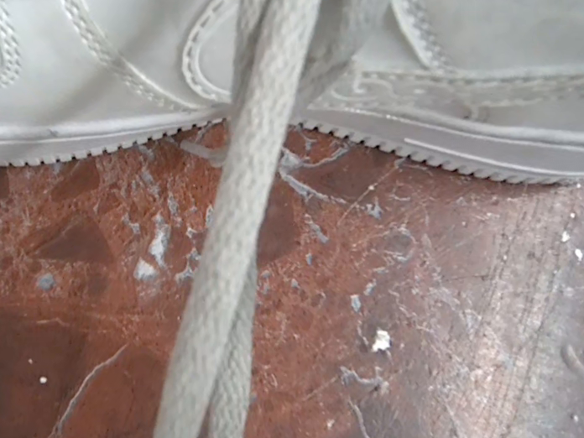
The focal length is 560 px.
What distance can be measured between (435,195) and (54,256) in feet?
0.391

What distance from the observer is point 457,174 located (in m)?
0.193

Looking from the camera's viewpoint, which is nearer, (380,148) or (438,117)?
(438,117)

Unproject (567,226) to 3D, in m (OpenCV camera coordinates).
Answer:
(0.080, 0.002, 0.199)

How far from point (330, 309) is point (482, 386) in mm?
49

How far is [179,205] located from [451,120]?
0.257ft

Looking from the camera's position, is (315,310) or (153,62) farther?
(315,310)

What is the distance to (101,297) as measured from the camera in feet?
0.537

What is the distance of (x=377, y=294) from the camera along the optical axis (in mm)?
183

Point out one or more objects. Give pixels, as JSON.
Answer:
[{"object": "doubled lace", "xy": [226, 225]}]

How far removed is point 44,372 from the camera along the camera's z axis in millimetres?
157

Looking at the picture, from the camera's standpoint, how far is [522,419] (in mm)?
187

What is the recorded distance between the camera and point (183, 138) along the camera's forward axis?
175 mm

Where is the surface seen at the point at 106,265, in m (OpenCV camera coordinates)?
(-0.057, 0.013, 0.165)

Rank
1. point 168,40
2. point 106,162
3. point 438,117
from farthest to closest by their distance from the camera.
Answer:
point 106,162 → point 438,117 → point 168,40

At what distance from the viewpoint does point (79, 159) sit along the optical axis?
0.167 m

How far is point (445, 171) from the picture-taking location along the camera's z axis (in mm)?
193

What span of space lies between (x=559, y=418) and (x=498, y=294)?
0.120ft
